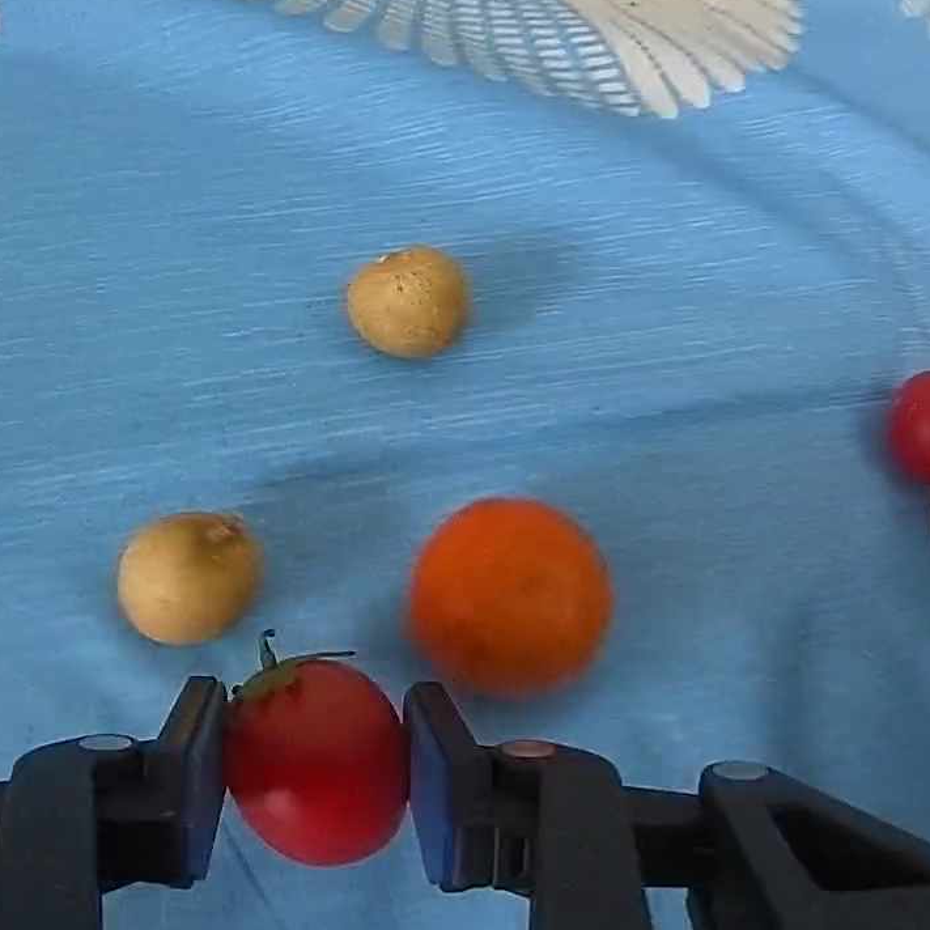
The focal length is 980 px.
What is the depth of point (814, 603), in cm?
19.8
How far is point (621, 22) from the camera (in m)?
0.289
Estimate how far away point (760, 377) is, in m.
0.226
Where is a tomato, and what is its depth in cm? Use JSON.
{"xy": [315, 740], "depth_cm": 13.7}
